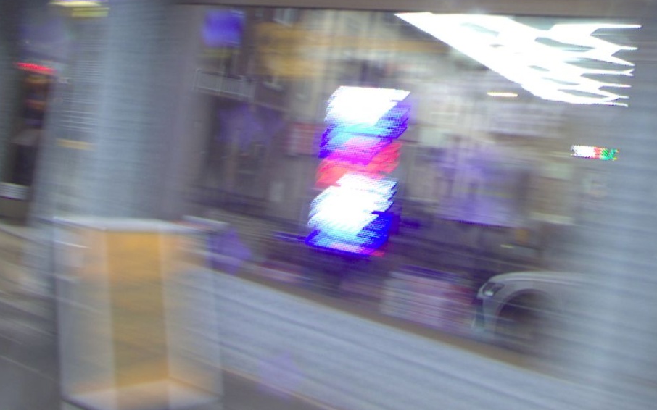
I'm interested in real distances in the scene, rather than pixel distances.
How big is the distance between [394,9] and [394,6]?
85mm

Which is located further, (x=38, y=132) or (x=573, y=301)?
(x=38, y=132)

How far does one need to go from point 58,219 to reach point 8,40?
105 inches

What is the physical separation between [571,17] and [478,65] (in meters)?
5.65

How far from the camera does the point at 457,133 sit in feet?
31.8

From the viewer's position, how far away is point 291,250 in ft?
16.2

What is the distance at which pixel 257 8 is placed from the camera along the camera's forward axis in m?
5.23

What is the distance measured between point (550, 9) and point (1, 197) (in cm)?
667

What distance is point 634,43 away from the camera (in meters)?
3.57

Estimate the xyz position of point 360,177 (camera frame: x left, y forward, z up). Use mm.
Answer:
(-212, 4635, 175)

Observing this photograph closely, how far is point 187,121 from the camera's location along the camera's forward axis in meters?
6.01

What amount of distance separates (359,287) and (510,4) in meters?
1.94

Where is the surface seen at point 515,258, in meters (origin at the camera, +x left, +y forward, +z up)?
(-1.31, 4.88, -0.36)

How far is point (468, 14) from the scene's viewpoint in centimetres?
413

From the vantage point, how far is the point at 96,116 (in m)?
5.57

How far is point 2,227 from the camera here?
7.92 metres

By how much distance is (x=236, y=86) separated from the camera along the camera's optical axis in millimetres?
7554

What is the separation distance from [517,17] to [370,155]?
127cm

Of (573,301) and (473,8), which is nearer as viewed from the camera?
(573,301)

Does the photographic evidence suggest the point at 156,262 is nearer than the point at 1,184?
Yes

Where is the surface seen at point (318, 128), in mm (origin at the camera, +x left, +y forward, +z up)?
(84, 7272, 745)

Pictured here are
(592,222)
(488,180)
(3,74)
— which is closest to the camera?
(592,222)

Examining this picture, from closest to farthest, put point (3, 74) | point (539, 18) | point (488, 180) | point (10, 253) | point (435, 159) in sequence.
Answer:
point (539, 18)
point (488, 180)
point (10, 253)
point (3, 74)
point (435, 159)
